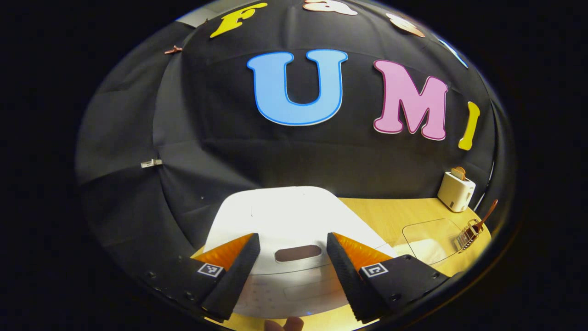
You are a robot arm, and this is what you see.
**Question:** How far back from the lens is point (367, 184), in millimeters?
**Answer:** 543

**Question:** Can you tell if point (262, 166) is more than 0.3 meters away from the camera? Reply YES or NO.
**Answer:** YES

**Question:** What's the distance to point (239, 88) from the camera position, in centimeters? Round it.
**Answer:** 40

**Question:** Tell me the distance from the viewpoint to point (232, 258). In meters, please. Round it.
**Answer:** 0.09

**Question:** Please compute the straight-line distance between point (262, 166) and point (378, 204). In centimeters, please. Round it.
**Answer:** 53

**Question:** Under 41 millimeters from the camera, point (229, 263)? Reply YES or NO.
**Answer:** NO

